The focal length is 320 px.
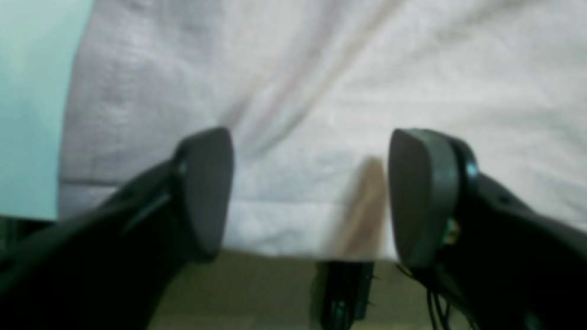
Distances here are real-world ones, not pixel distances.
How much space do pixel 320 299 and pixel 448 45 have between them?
0.86 m

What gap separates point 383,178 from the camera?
0.435 ft

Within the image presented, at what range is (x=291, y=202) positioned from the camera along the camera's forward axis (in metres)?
0.13

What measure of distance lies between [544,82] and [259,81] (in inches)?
5.16

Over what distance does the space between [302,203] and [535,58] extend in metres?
0.13

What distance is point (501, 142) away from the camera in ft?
0.46

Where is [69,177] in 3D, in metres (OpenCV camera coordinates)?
(-0.075, 0.004, 0.113)

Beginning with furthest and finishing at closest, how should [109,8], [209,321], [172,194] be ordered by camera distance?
[209,321] > [109,8] > [172,194]

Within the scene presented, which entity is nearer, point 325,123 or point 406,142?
point 406,142

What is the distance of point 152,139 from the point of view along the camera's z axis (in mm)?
116

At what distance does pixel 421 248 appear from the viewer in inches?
3.30

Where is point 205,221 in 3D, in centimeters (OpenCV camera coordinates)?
(-2.4, 1.6, 9.1)

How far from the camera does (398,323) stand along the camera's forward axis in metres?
0.90

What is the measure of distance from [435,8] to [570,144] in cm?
9.3

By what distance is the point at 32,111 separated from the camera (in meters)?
0.10

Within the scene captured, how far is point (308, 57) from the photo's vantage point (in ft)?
0.41

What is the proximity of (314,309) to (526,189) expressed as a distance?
0.84 meters

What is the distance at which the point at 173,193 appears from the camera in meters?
0.08

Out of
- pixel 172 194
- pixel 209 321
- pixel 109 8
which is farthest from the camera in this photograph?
pixel 209 321

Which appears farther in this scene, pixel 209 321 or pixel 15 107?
pixel 209 321

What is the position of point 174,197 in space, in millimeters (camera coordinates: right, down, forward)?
(-29, 8, 80)

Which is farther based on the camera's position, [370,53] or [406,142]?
[370,53]

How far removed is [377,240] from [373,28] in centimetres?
8.7
